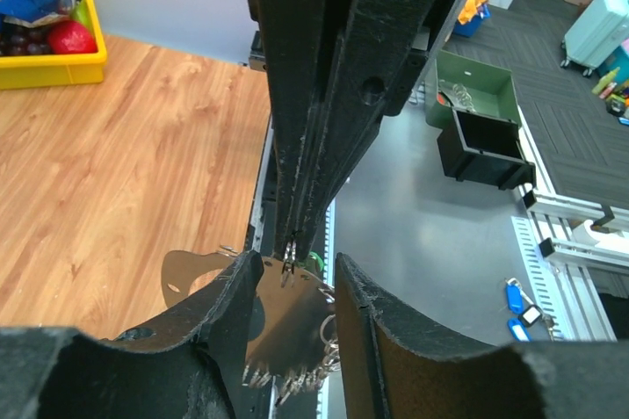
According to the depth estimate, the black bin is 66.1 centimeters from the camera.
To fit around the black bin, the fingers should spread 16.6 centimeters.
